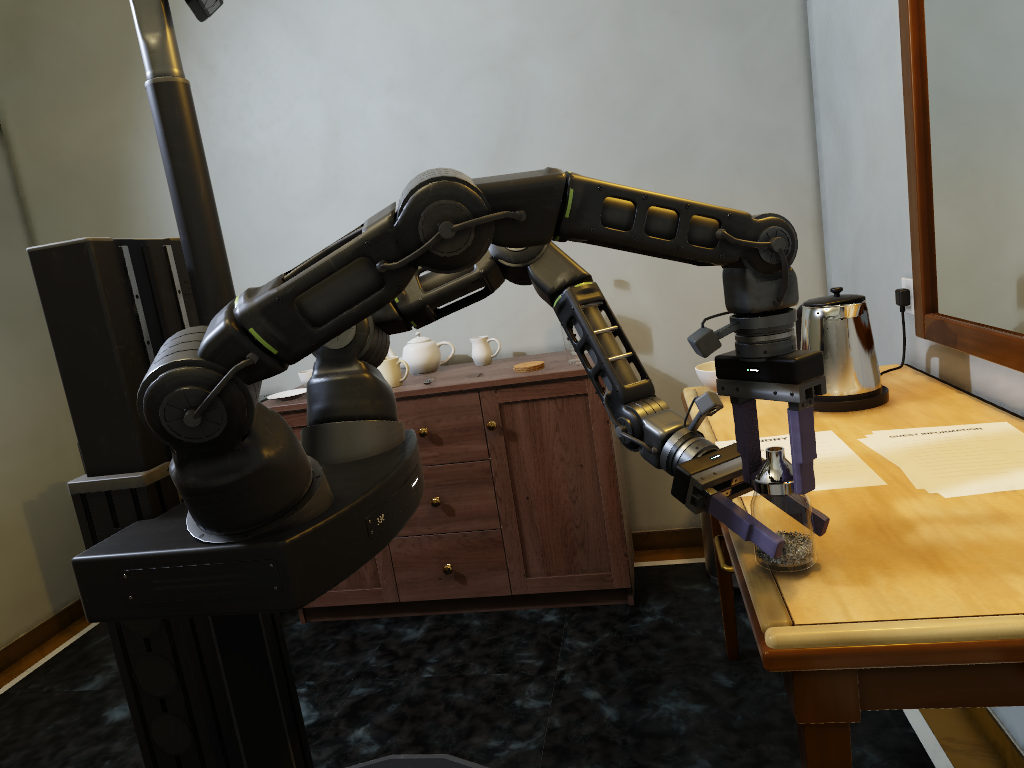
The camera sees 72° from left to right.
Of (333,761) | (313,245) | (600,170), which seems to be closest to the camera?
(333,761)

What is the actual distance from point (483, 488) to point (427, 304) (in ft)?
4.212

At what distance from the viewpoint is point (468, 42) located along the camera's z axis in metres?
2.437

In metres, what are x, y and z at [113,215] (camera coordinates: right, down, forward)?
(-1.569, -0.663, 2.784)

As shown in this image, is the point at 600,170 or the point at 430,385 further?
the point at 600,170

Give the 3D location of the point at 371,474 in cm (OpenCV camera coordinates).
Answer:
(-18.6, 12.0, 93.5)

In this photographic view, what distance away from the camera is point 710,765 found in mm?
1566

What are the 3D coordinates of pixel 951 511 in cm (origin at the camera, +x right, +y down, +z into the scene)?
(56.2, 16.3, 90.5)

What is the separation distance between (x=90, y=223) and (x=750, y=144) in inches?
98.94

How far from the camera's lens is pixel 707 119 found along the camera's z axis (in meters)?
2.362

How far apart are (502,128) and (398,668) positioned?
5.953 ft

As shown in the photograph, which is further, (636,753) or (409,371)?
(409,371)

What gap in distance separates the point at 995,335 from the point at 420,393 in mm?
1519

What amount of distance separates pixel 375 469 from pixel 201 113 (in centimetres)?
225.1

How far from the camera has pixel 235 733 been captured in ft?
3.291

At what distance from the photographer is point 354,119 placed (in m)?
2.554

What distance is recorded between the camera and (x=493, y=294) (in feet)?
8.525

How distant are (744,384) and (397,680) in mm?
1666

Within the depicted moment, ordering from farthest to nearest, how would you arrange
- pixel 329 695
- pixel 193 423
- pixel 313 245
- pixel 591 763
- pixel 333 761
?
1. pixel 313 245
2. pixel 329 695
3. pixel 333 761
4. pixel 591 763
5. pixel 193 423

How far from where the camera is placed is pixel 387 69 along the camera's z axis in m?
2.500

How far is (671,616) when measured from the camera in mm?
2197

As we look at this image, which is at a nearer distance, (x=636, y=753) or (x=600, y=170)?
(x=636, y=753)

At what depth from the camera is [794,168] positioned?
7.704 ft
